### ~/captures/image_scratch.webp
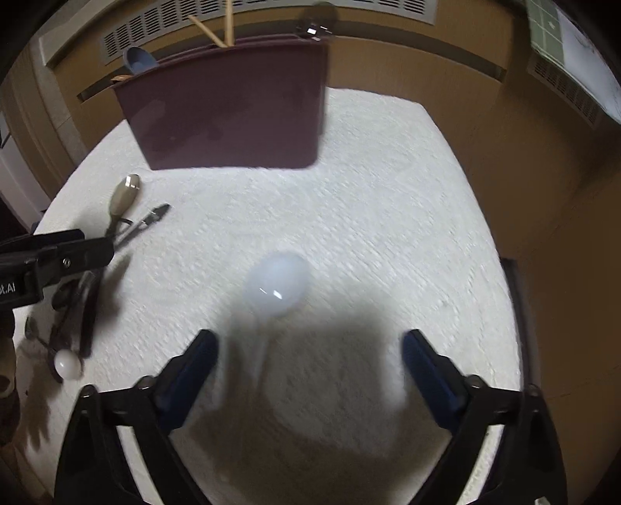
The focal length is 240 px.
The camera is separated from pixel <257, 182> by 18cm.
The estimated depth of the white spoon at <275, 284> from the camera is 13cm.
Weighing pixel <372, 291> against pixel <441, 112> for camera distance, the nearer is pixel <372, 291>.
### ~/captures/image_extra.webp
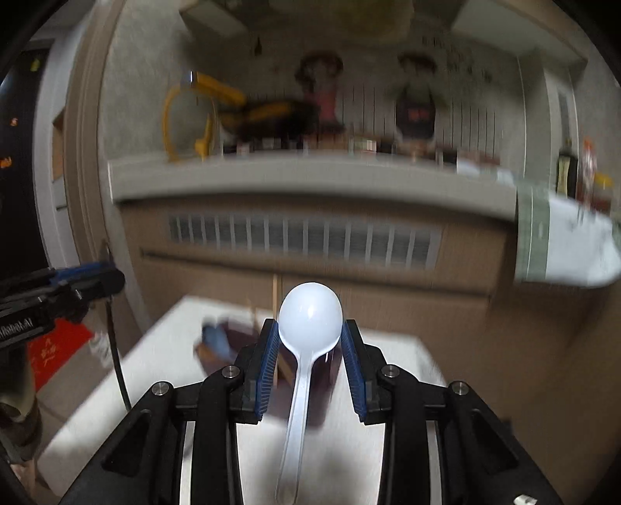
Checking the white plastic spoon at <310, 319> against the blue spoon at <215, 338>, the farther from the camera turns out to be the blue spoon.
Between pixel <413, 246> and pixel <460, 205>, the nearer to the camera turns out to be pixel <460, 205>.
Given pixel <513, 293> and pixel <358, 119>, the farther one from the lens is pixel <358, 119>.
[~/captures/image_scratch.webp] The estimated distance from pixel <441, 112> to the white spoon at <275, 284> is 41cm.
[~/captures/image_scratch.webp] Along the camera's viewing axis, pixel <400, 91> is 29cm out.
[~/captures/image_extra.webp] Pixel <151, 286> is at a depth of 61cm.
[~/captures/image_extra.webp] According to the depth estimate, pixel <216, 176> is 39cm from the camera.
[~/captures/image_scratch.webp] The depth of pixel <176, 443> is 8cm.
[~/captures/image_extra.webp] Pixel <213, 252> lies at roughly 49cm from the camera.
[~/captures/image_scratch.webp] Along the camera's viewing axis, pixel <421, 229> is 15cm out.
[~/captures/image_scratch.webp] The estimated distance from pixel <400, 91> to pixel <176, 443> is 48cm.
